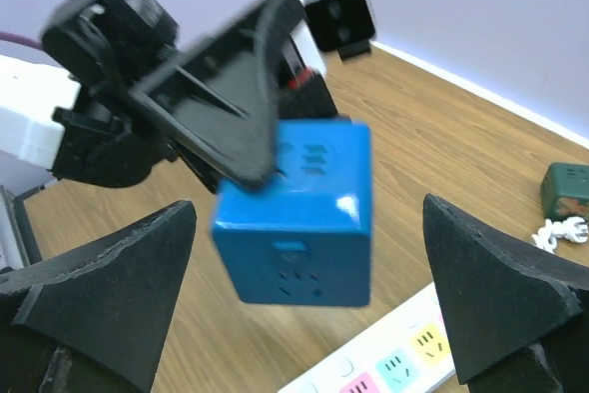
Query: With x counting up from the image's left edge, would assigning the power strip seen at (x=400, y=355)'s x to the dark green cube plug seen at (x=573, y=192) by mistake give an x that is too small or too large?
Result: too small
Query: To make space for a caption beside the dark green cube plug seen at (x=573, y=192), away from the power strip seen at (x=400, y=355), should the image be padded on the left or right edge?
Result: right
